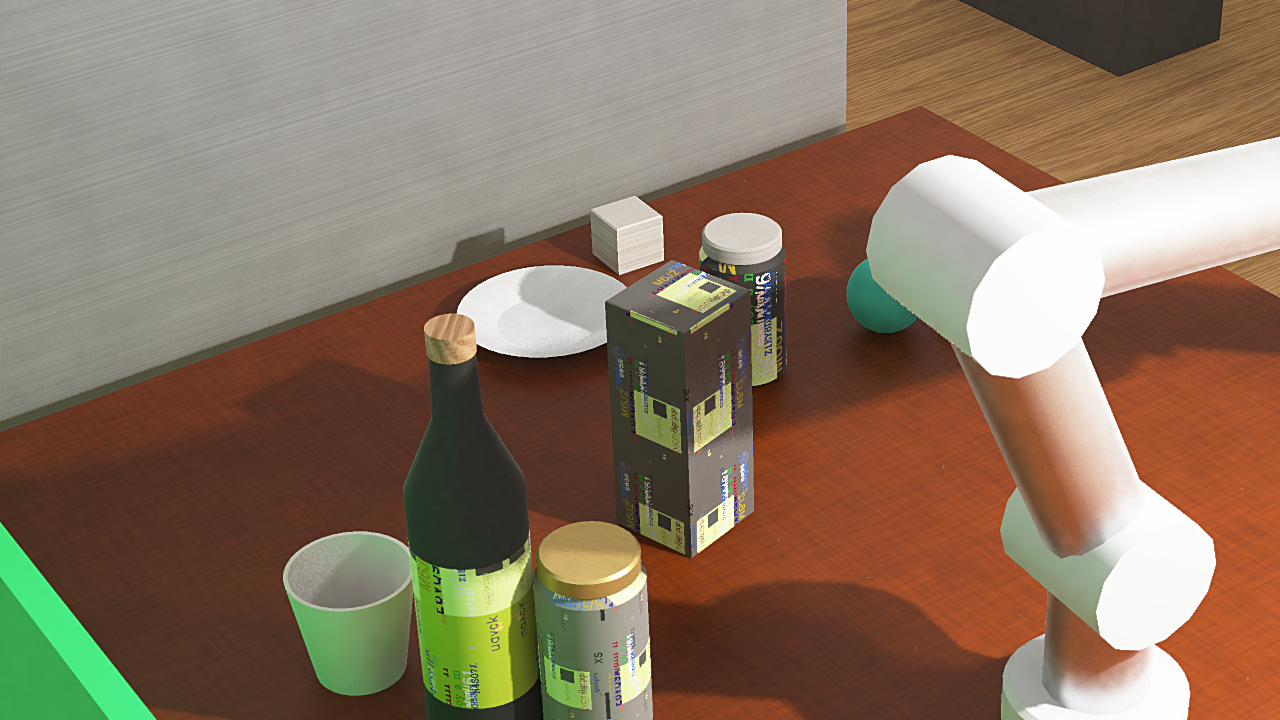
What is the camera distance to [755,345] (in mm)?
1880

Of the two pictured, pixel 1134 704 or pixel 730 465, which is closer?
pixel 1134 704

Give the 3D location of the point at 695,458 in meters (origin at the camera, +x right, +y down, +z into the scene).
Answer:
(0.039, 0.069, 1.680)

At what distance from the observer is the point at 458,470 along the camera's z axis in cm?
144.4

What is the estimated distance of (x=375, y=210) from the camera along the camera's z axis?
2174 millimetres

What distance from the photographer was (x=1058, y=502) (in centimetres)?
140.2

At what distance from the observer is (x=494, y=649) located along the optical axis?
59.22 inches

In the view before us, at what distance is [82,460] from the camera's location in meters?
1.857

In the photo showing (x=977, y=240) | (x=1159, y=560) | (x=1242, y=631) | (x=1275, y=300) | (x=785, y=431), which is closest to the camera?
(x=977, y=240)

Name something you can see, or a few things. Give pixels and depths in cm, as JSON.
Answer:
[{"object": "box", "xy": [681, 406], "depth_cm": 165.4}, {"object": "cube", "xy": [627, 235], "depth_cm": 205.2}]

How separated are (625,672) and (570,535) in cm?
9.3

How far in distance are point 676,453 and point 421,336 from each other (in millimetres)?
387

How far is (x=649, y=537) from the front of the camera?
5.712 feet

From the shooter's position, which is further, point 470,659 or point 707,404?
point 707,404

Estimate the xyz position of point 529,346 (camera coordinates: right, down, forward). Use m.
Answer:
(-0.091, -0.011, 1.967)

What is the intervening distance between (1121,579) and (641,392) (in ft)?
1.299

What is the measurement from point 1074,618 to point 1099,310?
563mm

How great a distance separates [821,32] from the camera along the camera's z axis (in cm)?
239.1
